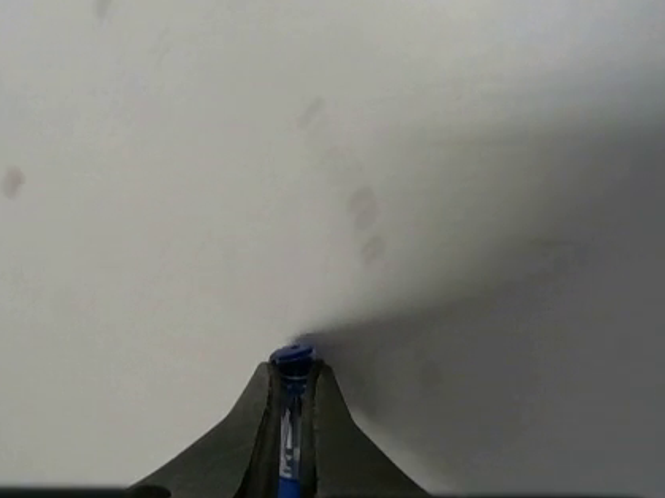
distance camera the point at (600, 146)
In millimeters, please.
97 millimeters
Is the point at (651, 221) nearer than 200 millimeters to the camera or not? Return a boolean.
true
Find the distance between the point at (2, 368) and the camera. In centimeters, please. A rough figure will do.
24 centimeters
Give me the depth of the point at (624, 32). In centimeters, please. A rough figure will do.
9 centimeters
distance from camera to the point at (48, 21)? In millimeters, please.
139 millimeters
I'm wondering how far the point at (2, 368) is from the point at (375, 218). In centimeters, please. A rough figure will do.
19 centimeters
